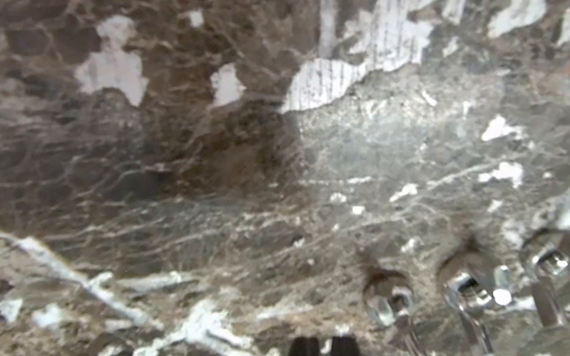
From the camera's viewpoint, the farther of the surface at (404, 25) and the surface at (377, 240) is the surface at (377, 240).
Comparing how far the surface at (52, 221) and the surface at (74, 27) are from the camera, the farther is the surface at (52, 221).
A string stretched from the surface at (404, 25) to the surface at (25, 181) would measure 95 mm.
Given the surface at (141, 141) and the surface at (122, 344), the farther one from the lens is the surface at (122, 344).
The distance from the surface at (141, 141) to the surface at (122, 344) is 68 mm.
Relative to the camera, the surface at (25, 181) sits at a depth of 107 mm.
